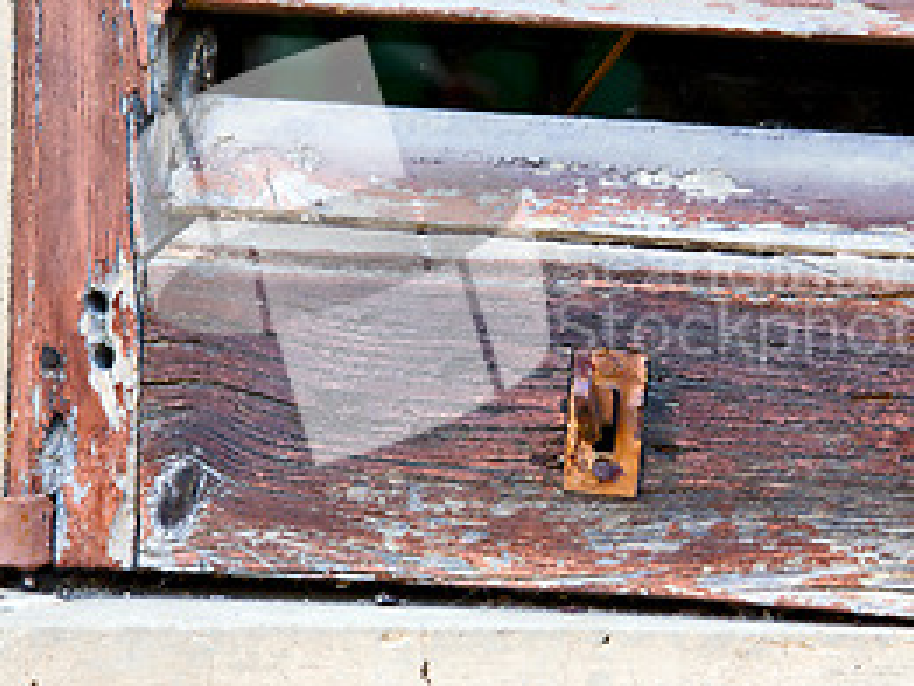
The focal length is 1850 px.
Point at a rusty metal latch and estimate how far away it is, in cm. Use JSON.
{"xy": [604, 421], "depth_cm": 74.7}
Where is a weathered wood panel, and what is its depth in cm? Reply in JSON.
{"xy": [733, 425], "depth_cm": 76.0}
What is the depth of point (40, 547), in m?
0.754
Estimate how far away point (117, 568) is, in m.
0.759
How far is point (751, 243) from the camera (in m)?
0.760
